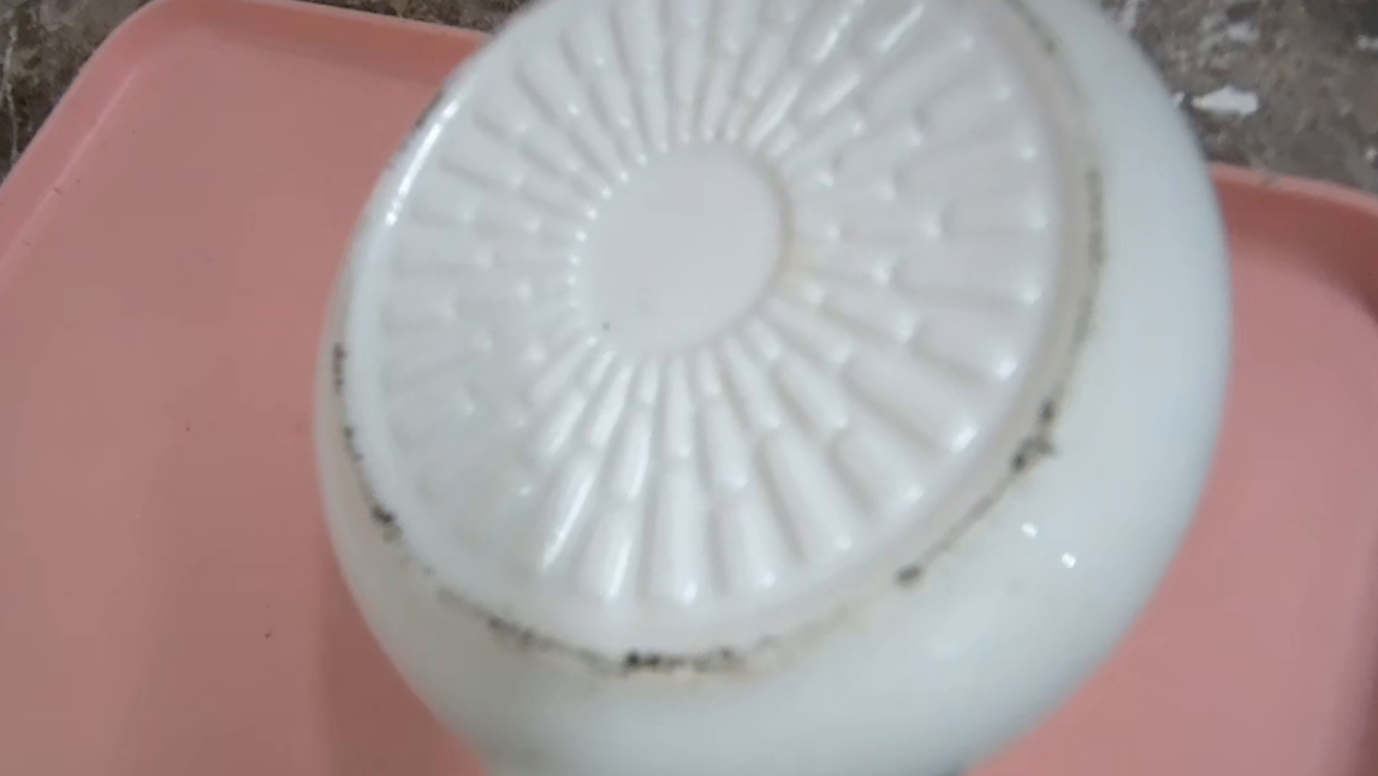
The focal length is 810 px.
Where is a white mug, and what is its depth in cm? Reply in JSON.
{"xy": [777, 360], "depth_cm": 7.2}
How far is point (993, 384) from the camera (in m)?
0.062
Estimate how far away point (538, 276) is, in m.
0.085
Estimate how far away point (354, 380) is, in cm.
8.4
